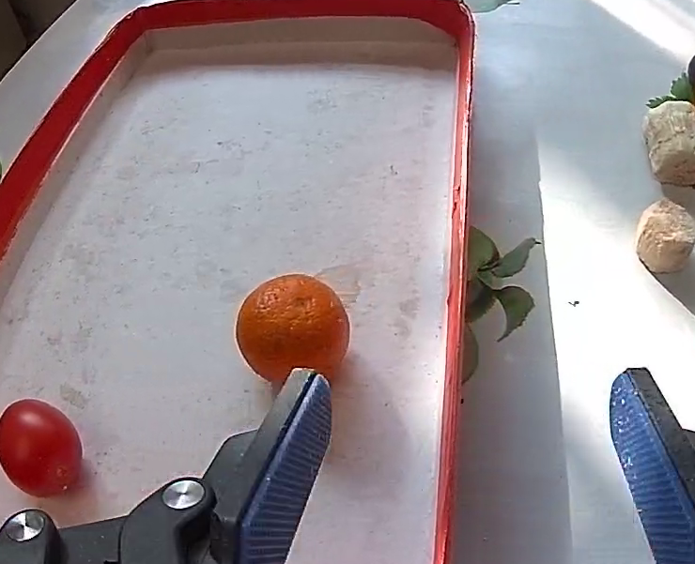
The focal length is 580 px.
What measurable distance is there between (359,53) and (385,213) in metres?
0.115

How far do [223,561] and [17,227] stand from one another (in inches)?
8.91

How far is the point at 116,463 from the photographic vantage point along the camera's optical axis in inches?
7.39

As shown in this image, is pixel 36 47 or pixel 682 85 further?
pixel 36 47

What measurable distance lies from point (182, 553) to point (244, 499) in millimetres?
14

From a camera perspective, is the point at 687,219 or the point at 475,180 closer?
the point at 687,219

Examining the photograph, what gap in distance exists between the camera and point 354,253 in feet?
0.741

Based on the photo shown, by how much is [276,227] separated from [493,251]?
3.50 inches

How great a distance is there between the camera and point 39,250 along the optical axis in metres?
0.247

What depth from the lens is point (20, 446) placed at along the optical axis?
0.164 metres

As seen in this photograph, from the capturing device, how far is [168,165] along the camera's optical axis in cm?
26.7

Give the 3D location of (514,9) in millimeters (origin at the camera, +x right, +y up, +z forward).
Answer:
(97, 167, 316)

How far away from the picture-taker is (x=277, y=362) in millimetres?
179

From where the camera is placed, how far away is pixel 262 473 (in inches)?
3.50

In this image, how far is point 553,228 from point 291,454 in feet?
0.546

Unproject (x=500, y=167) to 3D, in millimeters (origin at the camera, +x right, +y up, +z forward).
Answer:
(67, 51, 247)

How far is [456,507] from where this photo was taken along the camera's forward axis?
0.570 feet

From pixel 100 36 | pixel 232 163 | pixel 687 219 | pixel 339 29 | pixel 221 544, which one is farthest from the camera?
pixel 100 36

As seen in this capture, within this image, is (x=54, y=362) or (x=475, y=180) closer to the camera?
(x=54, y=362)

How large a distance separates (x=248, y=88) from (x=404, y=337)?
167mm

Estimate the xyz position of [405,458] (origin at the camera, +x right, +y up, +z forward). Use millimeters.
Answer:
(17, -56, 179)

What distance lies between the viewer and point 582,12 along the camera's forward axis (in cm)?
30.9

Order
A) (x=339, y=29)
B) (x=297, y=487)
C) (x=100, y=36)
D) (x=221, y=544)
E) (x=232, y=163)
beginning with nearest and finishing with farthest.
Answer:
1. (x=221, y=544)
2. (x=297, y=487)
3. (x=232, y=163)
4. (x=339, y=29)
5. (x=100, y=36)
